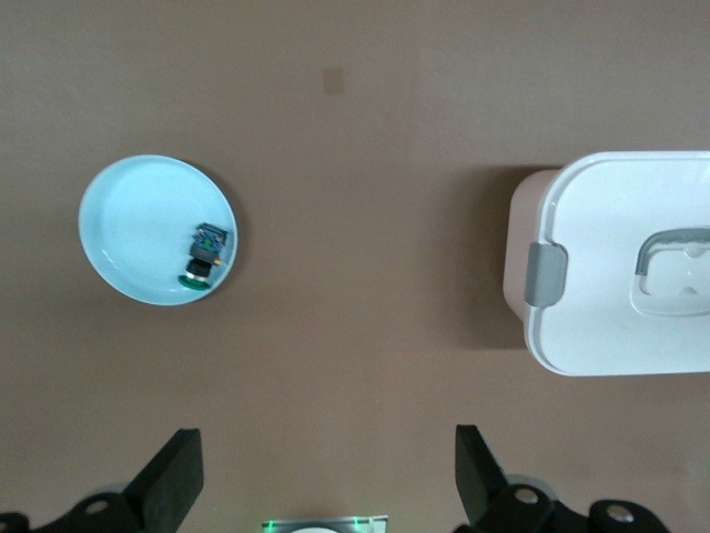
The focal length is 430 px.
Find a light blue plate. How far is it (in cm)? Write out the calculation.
Location: (144, 205)
Edges: (100, 172), (215, 288)
Apparent size = sqrt((215 - 100)**2 + (288 - 172)**2) = 163 px
Real size ~ 18.7 cm
Distance from the camera = focal length * real size / apparent size = 430 * 18.7 / 163 = 49.3 cm
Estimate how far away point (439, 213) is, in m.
0.56
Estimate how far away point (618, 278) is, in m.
0.43
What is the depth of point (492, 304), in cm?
59.8
